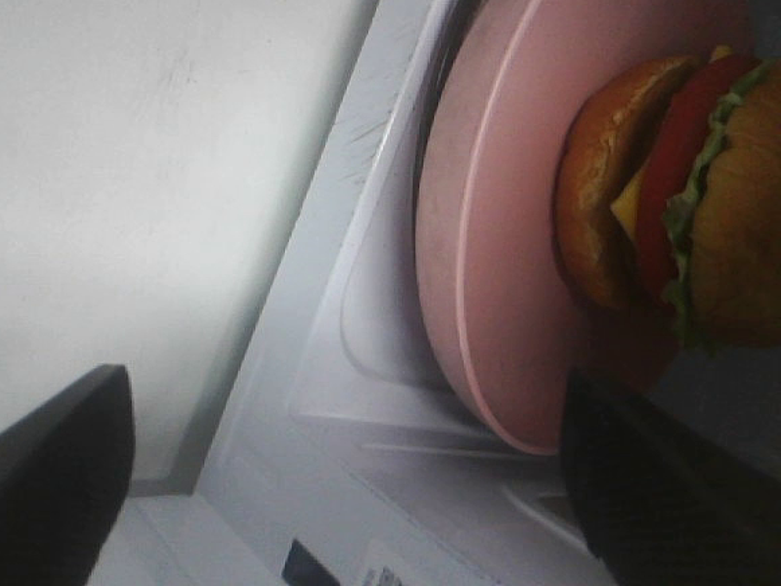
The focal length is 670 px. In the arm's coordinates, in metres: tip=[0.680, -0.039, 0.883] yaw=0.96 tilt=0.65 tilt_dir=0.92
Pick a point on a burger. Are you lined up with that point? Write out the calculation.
Burger: at (668, 192)
Going straight down, the gripper lands at: (97, 213)
Error right in the image ≈ 0.159 m
Error up in the image ≈ 0.004 m
Image right, in the arm's axes = (cos(yaw), sin(yaw)) = (cos(0.96), sin(0.96)) = (0.574, 0.819)
Image up, in the arm's axes = (-sin(yaw), cos(yaw)) = (-0.819, 0.574)
Move = error right × image right + error up × image up = 0.159 × (0.574, 0.819) + 0.004 × (-0.819, 0.574) = (0.088, 0.133) m
New position = tip + move = (0.680, -0.039) + (0.088, 0.133) = (0.768, 0.094) m
Distance to move = √(0.088² + 0.133²) = 0.159 m
Lined up (within 0.02 m)? 0.159 ≥ 0.02, so no
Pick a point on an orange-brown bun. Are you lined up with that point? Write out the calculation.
Orange-brown bun: at (612, 135)
Going straight down, the gripper lands at: (97, 213)
Error right in the image ≈ 0.165 m
Error up in the image ≈ 0.018 m
Image right, in the arm's axes = (cos(yaw), sin(yaw)) = (cos(0.96), sin(0.96)) = (0.574, 0.819)
Image up, in the arm's axes = (-sin(yaw), cos(yaw)) = (-0.819, 0.574)
Move = error right × image right + error up × image up = 0.165 × (0.574, 0.819) + 0.018 × (-0.819, 0.574) = (0.080, 0.145) m
New position = tip + move = (0.680, -0.039) + (0.080, 0.145) = (0.760, 0.106) m
Distance to move = √(0.080² + 0.145²) = 0.166 m
Lined up (within 0.02 m)? 0.166 ≥ 0.02, so no
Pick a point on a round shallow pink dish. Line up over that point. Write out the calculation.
Round shallow pink dish: at (580, 11)
Going straight down, the gripper lands at: (97, 213)
Error right in the image ≈ 0.170 m
Error up in the image ≈ 0.058 m
Image right, in the arm's axes = (cos(yaw), sin(yaw)) = (cos(0.96), sin(0.96)) = (0.574, 0.819)
Image up, in the arm's axes = (-sin(yaw), cos(yaw)) = (-0.819, 0.574)
Move = error right × image right + error up × image up = 0.170 × (0.574, 0.819) + 0.058 × (-0.819, 0.574) = (0.050, 0.173) m
New position = tip + move = (0.680, -0.039) + (0.050, 0.173) = (0.730, 0.134) m
Distance to move = √(0.050² + 0.173²) = 0.180 m
Lined up to begin with (within 0.02 m)? 0.180 ≥ 0.02, so no
